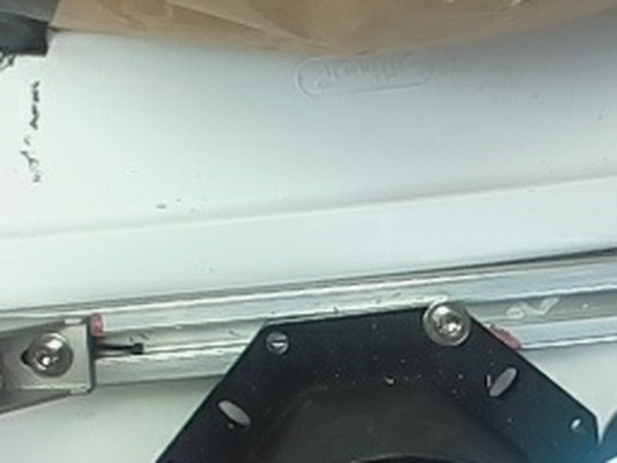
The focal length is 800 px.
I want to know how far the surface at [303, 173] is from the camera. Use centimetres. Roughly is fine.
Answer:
28 centimetres
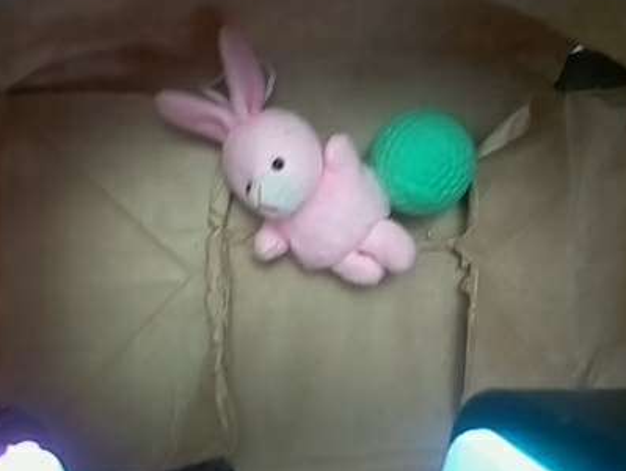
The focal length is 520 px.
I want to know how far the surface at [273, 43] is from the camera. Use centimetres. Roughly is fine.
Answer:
20 centimetres
